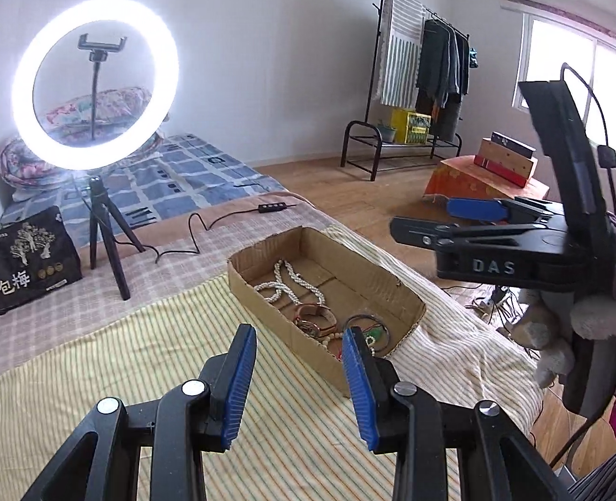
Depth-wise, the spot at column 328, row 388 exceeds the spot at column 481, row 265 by 21.1 cm.
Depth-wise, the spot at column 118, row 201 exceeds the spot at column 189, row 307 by 32.0 cm.
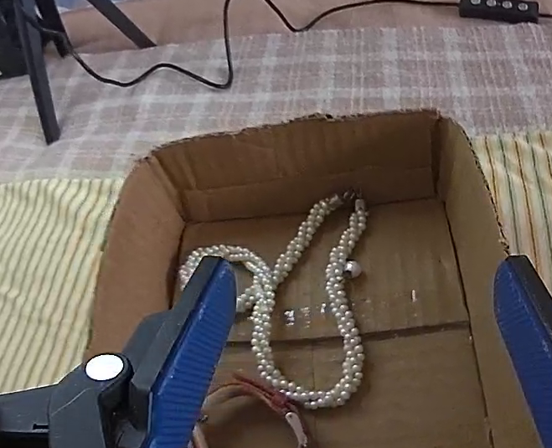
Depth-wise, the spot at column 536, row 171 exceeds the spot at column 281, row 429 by 4.8 cm.
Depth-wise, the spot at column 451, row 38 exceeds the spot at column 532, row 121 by 6.6 cm.
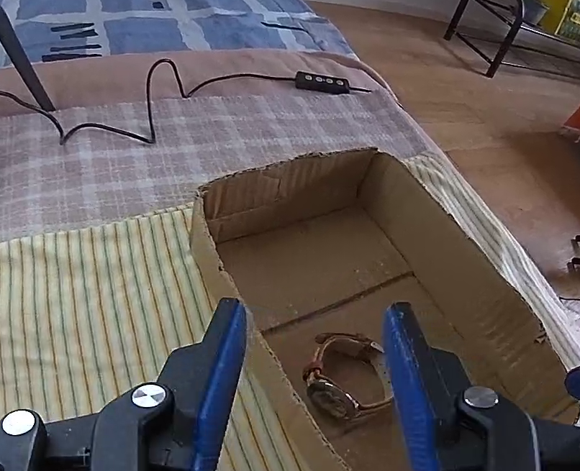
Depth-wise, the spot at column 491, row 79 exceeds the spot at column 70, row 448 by 153.6 cm.
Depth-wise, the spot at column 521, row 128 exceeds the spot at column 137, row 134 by 99.0 cm.
